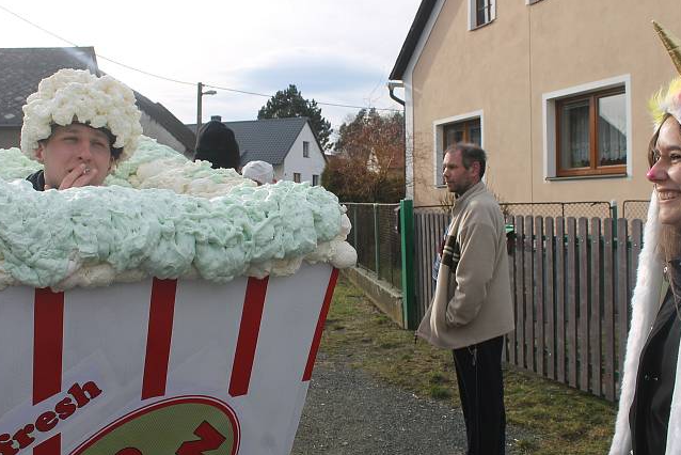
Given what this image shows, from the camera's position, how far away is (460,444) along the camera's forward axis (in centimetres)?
402

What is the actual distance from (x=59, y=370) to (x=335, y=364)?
5.11 meters

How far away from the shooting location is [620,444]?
1.61 metres

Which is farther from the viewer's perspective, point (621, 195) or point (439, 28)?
point (439, 28)

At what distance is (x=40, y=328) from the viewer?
89 centimetres

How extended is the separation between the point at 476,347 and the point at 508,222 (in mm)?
2374

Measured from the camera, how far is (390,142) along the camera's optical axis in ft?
83.0

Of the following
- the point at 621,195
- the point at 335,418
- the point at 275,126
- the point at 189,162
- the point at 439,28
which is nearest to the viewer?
the point at 189,162

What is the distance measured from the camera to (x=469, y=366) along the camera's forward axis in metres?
3.46

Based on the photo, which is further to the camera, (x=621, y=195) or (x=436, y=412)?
(x=621, y=195)

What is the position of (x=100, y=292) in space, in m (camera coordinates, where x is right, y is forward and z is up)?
(-0.35, 0.94, -0.09)

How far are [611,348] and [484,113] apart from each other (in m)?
6.95

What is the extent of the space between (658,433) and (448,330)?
207 cm

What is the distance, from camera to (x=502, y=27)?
34.1 ft

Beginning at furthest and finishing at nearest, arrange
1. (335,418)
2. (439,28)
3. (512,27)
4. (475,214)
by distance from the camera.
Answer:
(439,28) > (512,27) > (335,418) > (475,214)

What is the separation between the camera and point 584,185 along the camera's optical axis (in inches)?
346

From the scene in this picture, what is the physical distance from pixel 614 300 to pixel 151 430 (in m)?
4.14

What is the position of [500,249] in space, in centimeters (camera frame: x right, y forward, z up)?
(87, 350, -12)

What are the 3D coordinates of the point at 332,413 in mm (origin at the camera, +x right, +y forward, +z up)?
(-58, 4603, -1332)

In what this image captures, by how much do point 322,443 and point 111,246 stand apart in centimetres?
345

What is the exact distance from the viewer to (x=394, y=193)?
1633 cm

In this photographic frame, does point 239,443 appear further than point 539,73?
No

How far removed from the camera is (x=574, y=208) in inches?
350
